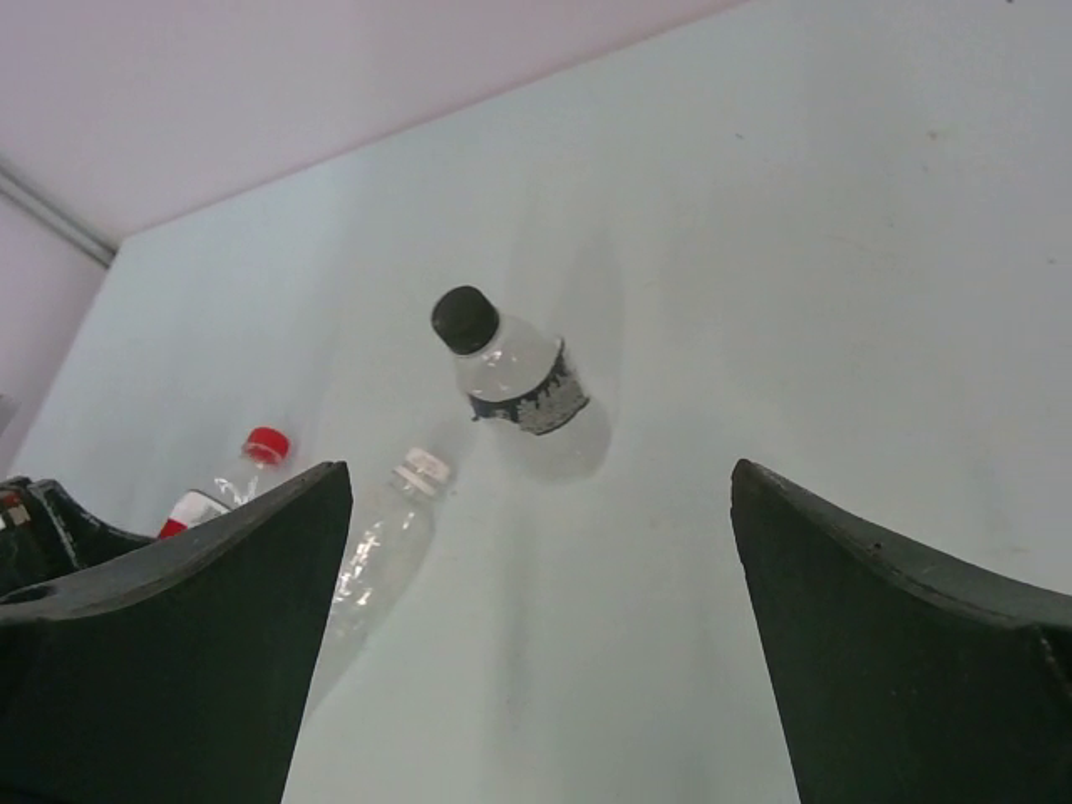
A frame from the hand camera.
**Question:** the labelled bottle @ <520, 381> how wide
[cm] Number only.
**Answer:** 5.9

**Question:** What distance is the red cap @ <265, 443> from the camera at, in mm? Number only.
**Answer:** 529

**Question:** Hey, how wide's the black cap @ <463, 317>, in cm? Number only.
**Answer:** 3.1

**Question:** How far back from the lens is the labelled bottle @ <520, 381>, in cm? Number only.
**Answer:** 33.0

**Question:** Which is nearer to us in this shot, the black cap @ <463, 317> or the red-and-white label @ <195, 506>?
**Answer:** black cap

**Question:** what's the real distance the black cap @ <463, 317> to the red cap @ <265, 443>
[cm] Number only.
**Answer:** 29.8

